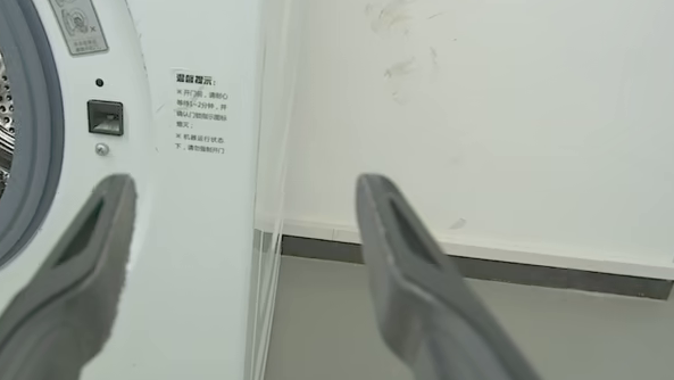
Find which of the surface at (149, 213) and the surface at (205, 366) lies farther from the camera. The surface at (205, 366)
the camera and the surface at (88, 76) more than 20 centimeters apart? Yes
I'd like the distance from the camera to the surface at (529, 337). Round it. Approximately 96 centimeters
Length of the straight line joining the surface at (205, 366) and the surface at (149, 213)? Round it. Approximately 13 centimeters
